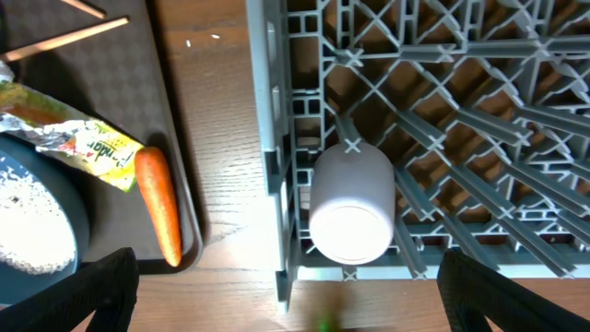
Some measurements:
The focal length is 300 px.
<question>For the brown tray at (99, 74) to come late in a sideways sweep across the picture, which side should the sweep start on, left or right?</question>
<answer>right</answer>
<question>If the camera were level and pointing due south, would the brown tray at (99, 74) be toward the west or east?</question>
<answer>east</answer>
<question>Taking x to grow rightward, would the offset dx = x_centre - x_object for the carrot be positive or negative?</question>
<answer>positive</answer>
